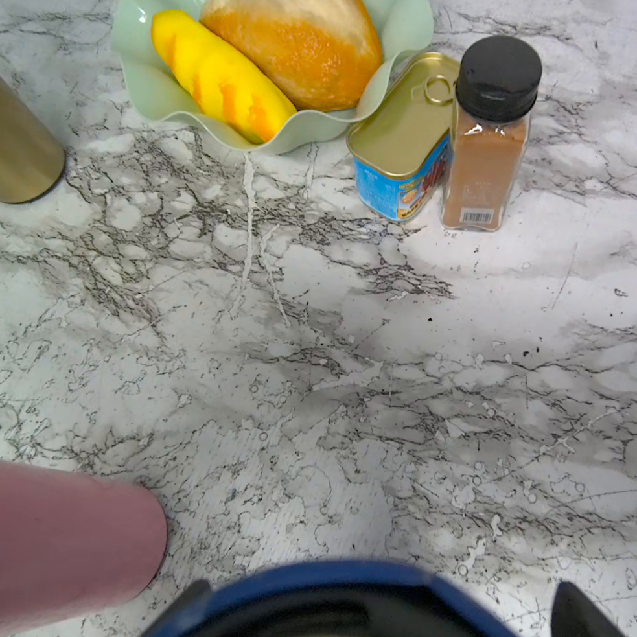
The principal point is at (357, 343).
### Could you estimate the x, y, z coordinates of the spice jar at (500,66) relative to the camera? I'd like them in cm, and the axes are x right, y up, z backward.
[6.4, 13.7, -21.8]

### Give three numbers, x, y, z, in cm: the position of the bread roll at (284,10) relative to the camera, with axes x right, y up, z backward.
[-6.0, 21.8, -29.1]

